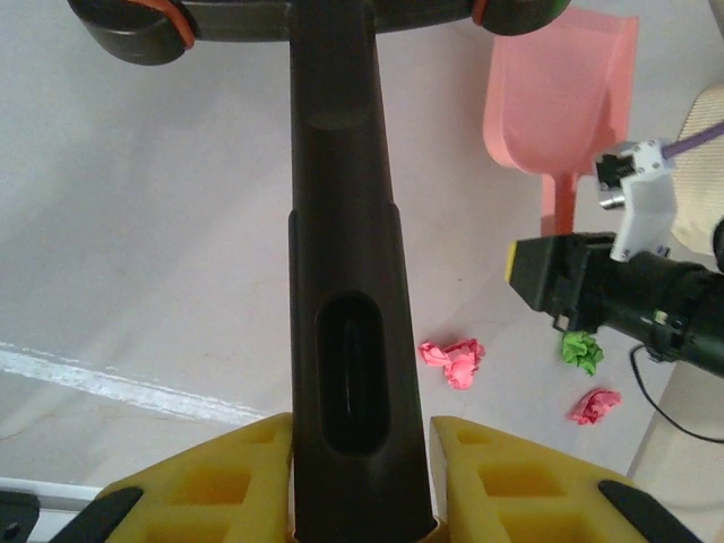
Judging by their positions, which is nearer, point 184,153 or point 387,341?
point 387,341

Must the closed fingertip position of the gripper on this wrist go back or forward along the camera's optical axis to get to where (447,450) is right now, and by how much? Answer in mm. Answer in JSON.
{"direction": "back", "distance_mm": 18}

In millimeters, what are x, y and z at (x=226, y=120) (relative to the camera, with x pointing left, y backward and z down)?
(86, -281, -95)

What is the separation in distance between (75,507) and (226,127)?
262 millimetres

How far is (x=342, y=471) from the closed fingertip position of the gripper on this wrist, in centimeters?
1.9

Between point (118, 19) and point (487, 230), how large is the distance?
0.37 metres

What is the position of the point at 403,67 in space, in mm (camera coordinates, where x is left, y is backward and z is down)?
(-31, -339, -156)

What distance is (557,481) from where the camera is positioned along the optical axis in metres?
0.07

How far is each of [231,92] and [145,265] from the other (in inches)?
4.76

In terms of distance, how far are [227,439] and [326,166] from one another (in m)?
0.06

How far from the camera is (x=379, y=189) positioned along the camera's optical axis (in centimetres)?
9.0

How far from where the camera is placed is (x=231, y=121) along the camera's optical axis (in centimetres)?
28.3

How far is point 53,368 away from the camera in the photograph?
26.0 centimetres

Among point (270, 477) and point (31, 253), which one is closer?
point (270, 477)

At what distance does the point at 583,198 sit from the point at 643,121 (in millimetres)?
134

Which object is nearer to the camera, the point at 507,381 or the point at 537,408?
the point at 507,381

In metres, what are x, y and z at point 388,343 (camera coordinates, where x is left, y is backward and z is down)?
(-0.005, -0.081, 0.013)

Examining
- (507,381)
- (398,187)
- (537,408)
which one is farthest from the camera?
(537,408)

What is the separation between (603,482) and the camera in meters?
0.07

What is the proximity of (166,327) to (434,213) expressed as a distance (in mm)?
230

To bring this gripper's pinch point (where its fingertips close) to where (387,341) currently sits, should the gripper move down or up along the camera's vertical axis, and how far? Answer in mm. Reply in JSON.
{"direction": "up", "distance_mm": 22}

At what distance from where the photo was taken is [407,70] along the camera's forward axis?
34.2cm

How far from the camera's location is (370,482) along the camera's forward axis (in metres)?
0.07

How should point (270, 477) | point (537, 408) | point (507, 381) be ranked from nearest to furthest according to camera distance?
point (270, 477) < point (507, 381) < point (537, 408)

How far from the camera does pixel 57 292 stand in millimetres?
252

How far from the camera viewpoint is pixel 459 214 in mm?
400

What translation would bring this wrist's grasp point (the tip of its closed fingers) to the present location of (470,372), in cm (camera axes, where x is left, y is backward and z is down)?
(-9.8, -31.9, 6.0)
